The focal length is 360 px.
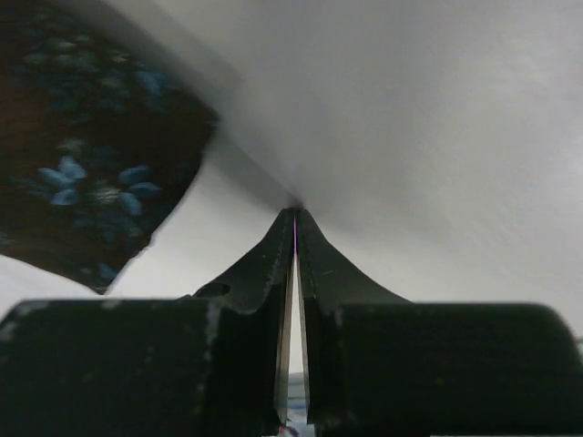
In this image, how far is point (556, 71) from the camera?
0.315 feet

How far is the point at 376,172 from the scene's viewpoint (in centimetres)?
13.2

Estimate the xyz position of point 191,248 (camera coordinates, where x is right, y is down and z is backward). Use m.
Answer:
(-0.058, 0.018, -0.194)

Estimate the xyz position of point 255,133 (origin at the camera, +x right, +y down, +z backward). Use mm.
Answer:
(-16, -32, -136)

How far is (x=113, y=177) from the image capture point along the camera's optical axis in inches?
5.28

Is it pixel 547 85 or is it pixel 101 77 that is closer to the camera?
pixel 547 85

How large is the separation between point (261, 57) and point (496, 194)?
96 millimetres

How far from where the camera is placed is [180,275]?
215 mm

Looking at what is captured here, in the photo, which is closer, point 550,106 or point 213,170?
point 550,106

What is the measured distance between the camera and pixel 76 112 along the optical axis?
0.124m

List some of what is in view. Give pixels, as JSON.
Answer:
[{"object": "dark flowered tie", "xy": [86, 136]}]

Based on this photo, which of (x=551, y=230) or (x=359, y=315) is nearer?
(x=359, y=315)

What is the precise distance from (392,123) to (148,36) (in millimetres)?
92

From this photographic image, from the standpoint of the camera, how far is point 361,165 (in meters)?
0.132

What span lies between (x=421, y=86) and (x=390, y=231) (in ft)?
0.202

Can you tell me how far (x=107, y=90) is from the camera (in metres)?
0.126

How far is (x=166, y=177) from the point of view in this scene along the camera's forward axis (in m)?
0.139
